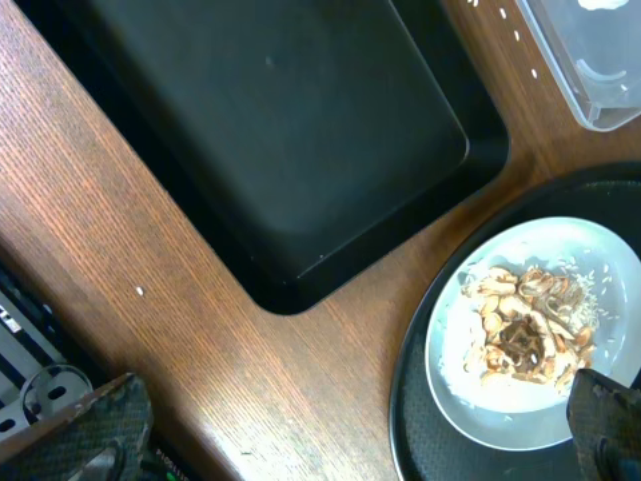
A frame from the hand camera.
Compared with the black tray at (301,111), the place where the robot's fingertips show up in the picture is lower.
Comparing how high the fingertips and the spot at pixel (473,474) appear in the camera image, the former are higher.
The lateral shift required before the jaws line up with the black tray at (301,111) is 0.04 m to the left.
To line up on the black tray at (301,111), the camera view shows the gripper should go up.
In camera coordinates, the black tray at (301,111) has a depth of 0.28 m.
